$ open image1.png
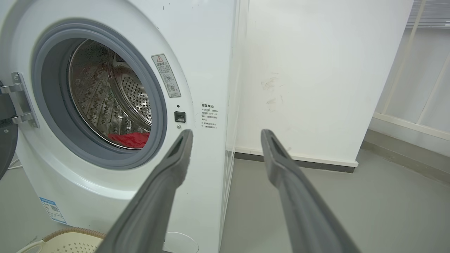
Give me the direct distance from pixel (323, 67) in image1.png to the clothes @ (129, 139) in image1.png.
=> About 893 millimeters apart.
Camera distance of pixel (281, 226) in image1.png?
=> About 645 millimeters from the camera.
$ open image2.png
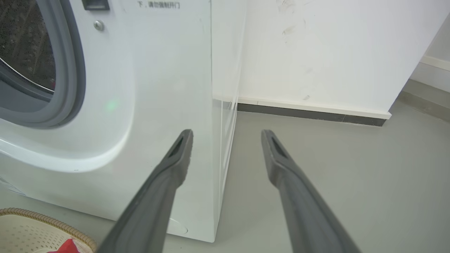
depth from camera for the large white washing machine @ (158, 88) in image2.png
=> I'd estimate 154 millimeters.
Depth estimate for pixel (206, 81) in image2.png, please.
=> I'd estimate 145 millimeters.
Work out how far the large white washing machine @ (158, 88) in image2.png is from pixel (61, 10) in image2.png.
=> Around 109 millimeters, point to point.
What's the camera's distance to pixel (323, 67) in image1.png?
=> I'd say 797 millimeters.
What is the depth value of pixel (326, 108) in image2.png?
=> I'd say 763 millimeters.
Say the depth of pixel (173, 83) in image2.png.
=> Its depth is about 149 millimeters.
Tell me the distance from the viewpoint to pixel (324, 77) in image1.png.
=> I'd estimate 813 millimeters.
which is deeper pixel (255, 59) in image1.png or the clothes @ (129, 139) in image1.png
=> Pixel (255, 59) in image1.png sits farther back.
